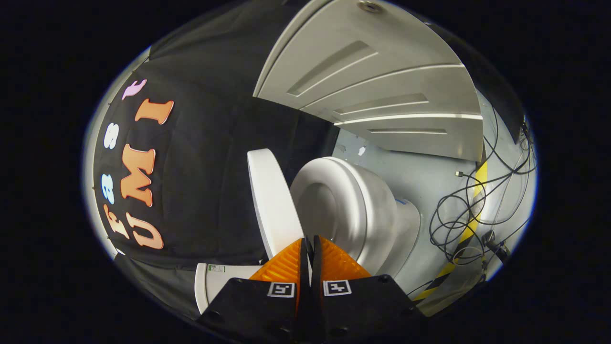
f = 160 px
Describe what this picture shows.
A fisheye view from a gripper with orange fingers shows a white toilet beside a grey ribbed panel, with colourful letters on a black curtain to the left and tangled cables on the floor to the right.

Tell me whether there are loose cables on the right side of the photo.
Yes, a tangle of dark cables lies on the right side.

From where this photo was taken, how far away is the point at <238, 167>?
Around 89.3 cm.

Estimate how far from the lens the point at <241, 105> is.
Maybe 78.3 cm.

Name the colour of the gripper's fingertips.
Orange, with black bases

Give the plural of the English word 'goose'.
Geese

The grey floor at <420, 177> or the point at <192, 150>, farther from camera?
Looks like the point at <192, 150>.

